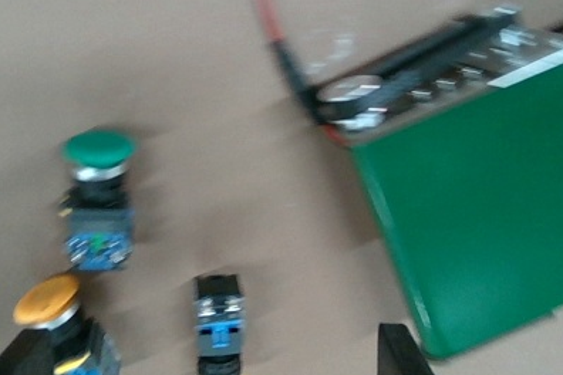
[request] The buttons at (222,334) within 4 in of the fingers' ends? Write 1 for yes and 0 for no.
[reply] 0
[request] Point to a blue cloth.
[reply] I don't see the blue cloth anywhere in the frame.
